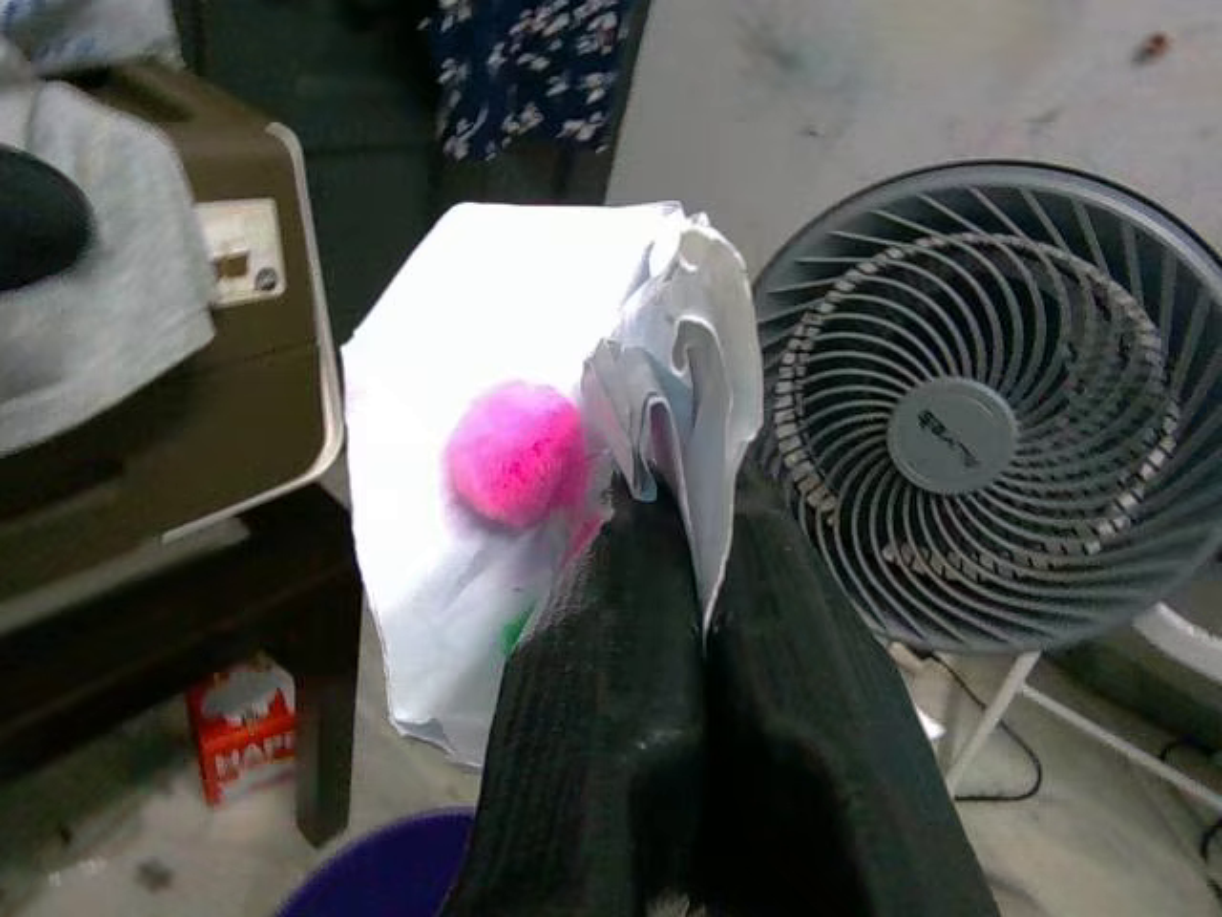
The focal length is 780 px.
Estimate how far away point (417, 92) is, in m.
1.03
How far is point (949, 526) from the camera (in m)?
0.41
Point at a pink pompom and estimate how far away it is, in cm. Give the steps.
Pixel: (516, 449)
Opposite edges: (507, 385), (522, 526)
Apparent size = sqrt((522 - 507)^2 + (526 - 385)^2) = 142 px
Actual size: about 2.1 cm
Depth = focal length * actual size / apparent size = 780 * 2.1 / 142 = 11.5 cm
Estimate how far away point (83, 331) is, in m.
0.32
